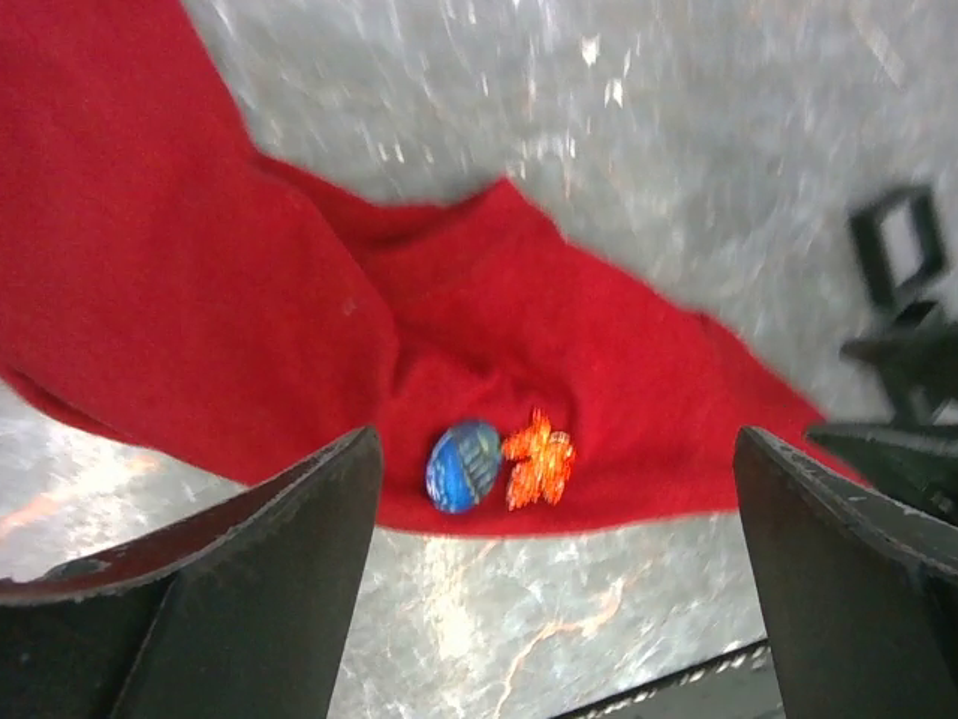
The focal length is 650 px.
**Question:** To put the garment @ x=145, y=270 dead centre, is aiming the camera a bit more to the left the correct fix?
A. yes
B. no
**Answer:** A

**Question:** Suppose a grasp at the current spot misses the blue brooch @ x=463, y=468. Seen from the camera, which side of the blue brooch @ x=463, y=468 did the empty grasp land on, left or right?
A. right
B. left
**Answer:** A

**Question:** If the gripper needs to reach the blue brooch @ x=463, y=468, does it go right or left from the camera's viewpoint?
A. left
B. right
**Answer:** A

